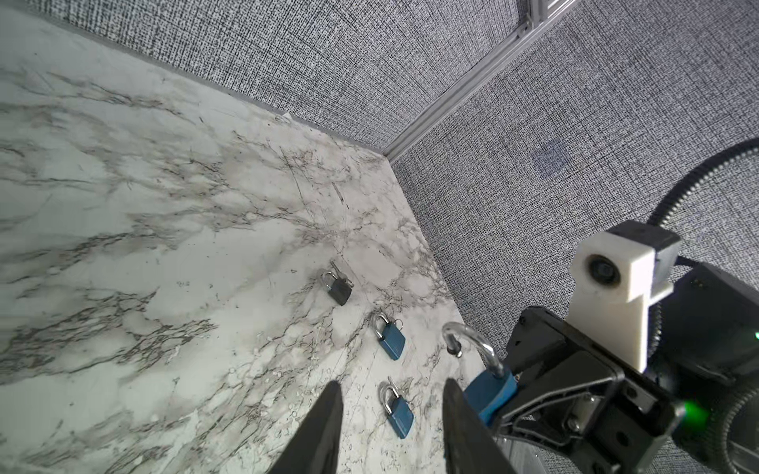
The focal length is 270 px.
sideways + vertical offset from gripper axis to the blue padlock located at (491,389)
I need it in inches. Right: 2.3 inches, down: 2.0 inches
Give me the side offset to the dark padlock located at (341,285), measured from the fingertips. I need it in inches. Left: 2.7 inches
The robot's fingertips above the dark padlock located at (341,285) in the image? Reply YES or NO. NO
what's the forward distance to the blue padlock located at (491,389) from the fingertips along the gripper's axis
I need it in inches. 1.6 inches
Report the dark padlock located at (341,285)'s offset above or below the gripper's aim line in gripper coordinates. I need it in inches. Down: 5.6 inches
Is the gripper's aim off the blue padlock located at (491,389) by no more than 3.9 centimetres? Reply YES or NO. NO
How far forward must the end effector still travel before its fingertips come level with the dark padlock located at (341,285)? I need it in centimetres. 26.5 centimetres
